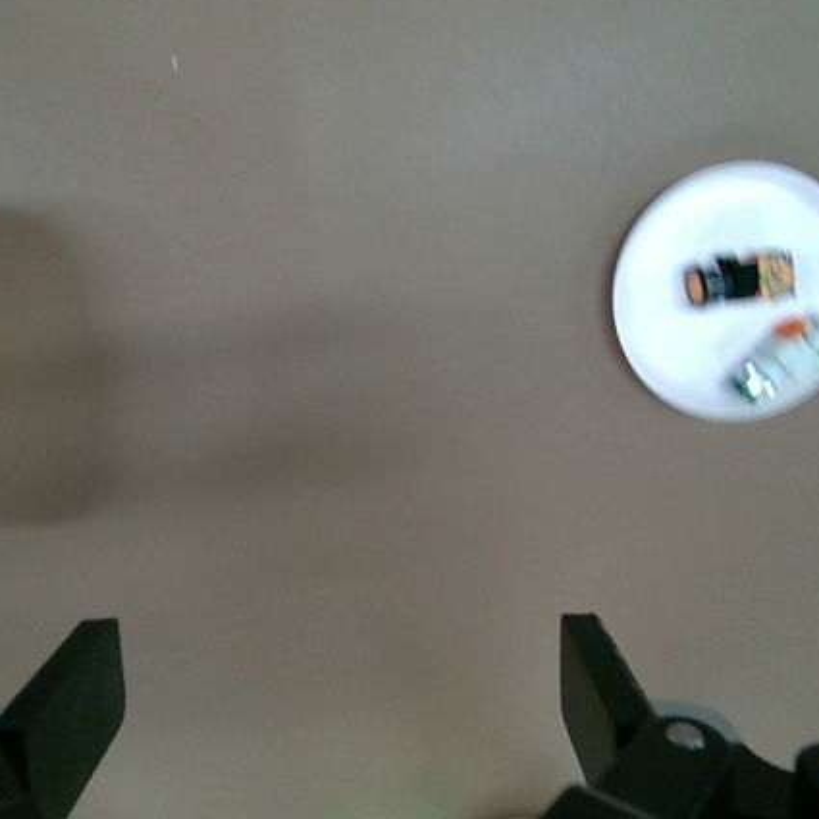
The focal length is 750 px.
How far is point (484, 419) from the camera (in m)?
0.58
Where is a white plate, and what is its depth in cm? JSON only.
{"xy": [742, 207], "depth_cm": 54.0}
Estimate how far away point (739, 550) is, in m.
0.60
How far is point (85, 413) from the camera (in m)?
0.59
